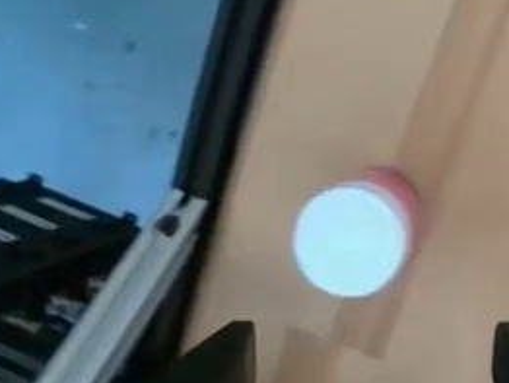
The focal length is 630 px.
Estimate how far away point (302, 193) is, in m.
0.302
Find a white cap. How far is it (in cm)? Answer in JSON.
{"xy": [352, 232], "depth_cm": 21.4}
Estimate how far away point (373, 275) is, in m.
0.215
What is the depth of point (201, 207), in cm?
30.6
